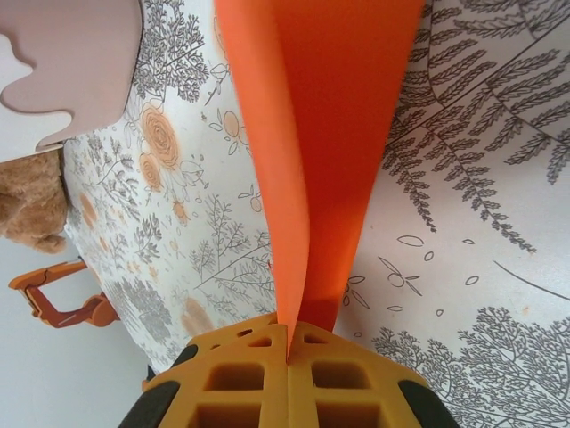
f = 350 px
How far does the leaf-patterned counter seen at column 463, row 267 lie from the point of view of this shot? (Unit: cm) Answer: about 11.7 centimeters
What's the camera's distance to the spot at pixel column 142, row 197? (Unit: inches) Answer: about 11.4 inches
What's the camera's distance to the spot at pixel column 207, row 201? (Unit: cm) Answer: about 21.8 centimeters
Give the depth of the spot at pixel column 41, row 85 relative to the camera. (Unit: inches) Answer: about 6.5 inches
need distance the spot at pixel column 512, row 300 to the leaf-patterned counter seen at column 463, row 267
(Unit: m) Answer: about 0.017 meters
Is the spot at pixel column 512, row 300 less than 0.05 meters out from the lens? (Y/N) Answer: N
